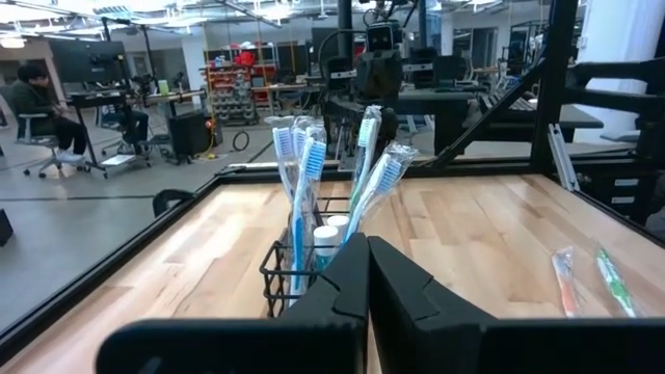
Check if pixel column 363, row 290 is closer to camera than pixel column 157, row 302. yes
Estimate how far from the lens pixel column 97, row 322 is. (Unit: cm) 34.0 cm
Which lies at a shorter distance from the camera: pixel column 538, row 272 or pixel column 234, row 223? pixel column 538, row 272
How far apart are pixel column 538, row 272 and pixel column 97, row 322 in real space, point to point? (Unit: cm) 48.1 cm
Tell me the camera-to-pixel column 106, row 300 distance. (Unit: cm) 37.0 cm
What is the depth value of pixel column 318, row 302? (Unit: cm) 6.3 cm
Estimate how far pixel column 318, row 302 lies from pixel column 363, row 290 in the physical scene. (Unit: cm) 1.1 cm
